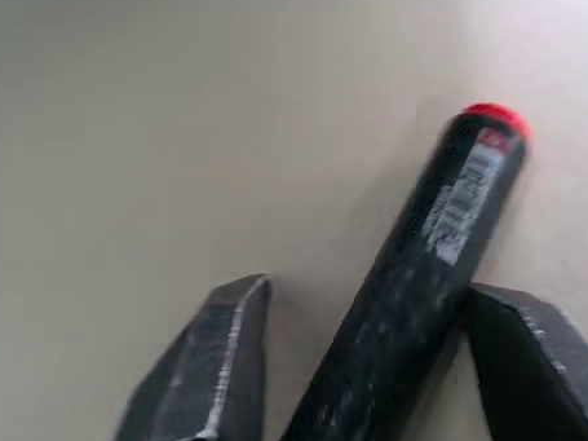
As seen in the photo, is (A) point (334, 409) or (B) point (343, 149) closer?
(A) point (334, 409)

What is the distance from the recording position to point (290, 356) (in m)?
0.099

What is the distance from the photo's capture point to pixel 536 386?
0.065 meters

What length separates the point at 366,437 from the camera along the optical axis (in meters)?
0.079

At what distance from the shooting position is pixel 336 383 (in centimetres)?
8.2

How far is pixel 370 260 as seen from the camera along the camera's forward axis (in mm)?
105

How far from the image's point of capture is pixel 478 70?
117mm

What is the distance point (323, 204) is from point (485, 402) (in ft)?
0.164

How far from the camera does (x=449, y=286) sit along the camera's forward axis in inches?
3.41

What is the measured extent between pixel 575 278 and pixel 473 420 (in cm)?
3.5

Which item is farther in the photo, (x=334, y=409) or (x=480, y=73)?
(x=480, y=73)

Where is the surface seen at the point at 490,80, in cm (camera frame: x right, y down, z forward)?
(4.6, -3.2, 11.6)

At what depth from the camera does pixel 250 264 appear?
0.104 m

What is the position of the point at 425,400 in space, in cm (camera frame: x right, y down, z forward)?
(2.6, 3.5, 9.5)

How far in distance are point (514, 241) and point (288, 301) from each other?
4.9 centimetres

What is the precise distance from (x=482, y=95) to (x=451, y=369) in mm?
62

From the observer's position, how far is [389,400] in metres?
0.081

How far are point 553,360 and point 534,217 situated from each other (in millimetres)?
48

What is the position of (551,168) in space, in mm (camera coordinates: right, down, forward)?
(56, -11, 106)

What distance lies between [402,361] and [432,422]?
0.020 metres
